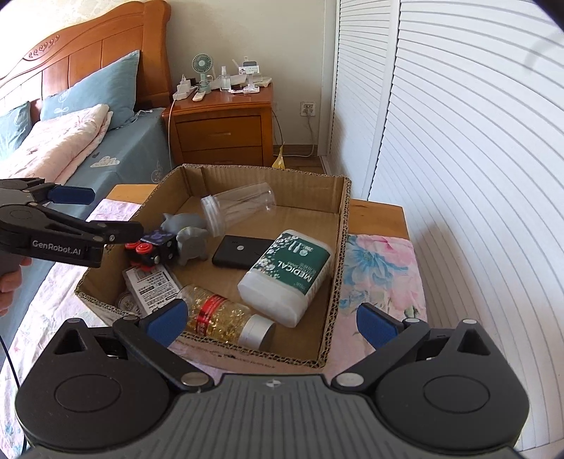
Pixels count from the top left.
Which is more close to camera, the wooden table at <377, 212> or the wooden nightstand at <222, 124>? wooden table
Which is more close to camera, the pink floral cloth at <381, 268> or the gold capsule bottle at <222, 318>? gold capsule bottle
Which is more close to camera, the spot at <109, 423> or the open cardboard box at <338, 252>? spot at <109, 423>
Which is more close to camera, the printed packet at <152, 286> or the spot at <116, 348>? spot at <116, 348>
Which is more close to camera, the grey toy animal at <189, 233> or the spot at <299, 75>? grey toy animal at <189, 233>
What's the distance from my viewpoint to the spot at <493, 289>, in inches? 10.2
